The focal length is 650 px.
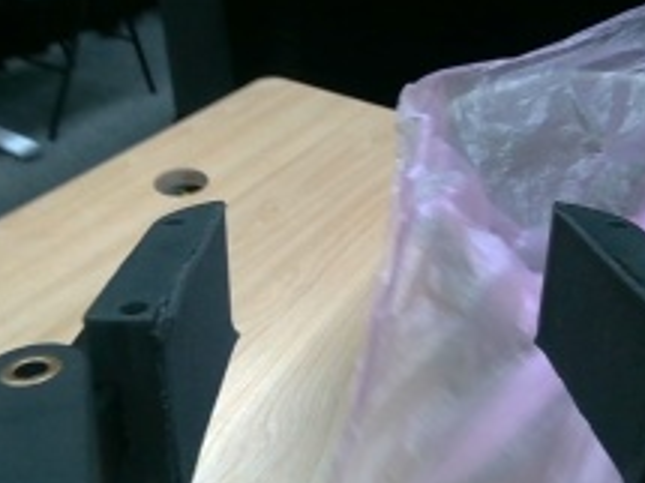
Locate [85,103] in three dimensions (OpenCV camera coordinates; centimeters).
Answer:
(-80.1, -46.7, 221.9)

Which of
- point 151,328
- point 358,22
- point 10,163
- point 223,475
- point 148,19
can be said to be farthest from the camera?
point 148,19

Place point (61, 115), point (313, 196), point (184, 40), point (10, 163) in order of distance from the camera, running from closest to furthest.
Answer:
point (313, 196)
point (184, 40)
point (10, 163)
point (61, 115)

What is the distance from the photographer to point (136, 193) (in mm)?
594

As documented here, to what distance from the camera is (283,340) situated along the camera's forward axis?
44.8 cm

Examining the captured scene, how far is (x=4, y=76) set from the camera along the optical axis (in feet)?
7.83

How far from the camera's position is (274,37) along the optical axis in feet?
5.46

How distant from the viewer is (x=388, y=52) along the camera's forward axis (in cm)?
147.6

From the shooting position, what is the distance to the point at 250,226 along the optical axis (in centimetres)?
55.3

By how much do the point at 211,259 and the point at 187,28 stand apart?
1.67 metres

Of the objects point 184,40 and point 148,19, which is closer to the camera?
point 184,40

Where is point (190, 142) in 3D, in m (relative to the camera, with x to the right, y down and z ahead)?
(-0.135, -0.101, 0.671)

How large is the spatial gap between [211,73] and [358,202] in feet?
4.11

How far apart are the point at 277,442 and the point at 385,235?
22.0cm

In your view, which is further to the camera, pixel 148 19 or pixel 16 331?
pixel 148 19

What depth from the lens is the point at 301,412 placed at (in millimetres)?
398

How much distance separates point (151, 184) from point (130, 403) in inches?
21.71

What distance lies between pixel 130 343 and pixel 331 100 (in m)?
0.71

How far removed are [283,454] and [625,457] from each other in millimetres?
311

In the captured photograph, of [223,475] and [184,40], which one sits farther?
[184,40]

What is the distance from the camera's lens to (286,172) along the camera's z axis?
2.054ft

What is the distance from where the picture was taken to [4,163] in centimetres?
190.5

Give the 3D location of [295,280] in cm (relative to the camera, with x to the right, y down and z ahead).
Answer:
(-2.0, 3.0, 49.9)
